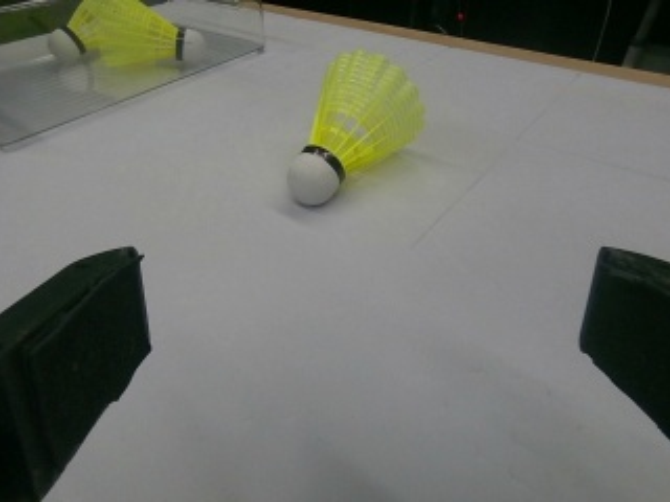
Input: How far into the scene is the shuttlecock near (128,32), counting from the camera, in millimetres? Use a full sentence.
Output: Measured from the camera, the shuttlecock near (128,32) is 318 mm away.
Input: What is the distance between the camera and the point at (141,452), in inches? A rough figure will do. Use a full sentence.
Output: In camera coordinates, the point at (141,452) has a depth of 5 in.
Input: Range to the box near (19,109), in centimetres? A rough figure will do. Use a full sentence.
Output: The estimated depth of the box near (19,109) from the camera is 28 cm.
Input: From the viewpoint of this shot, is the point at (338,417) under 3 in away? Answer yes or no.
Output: no
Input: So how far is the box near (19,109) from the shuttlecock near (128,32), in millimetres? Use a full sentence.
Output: Taking depth into account, the box near (19,109) and the shuttlecock near (128,32) are 92 mm apart.
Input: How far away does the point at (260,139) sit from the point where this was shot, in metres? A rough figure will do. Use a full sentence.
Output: The point at (260,139) is at a depth of 0.29 m.
